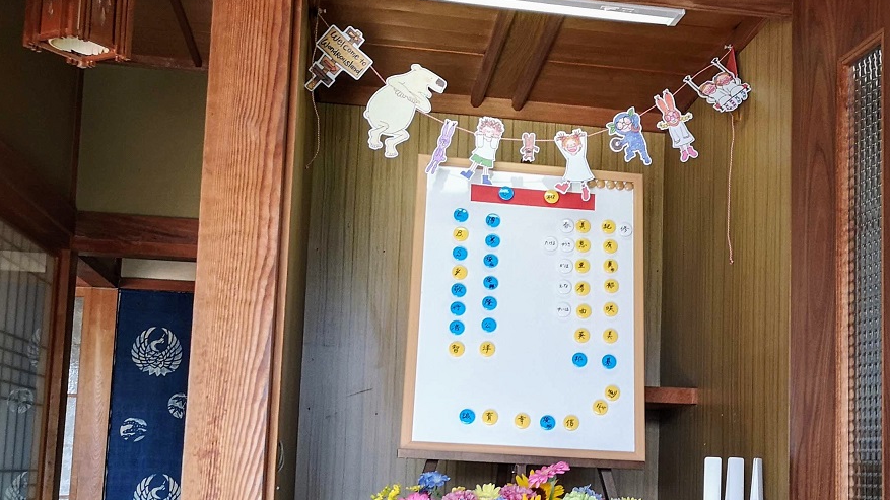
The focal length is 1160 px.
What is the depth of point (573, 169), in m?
2.218
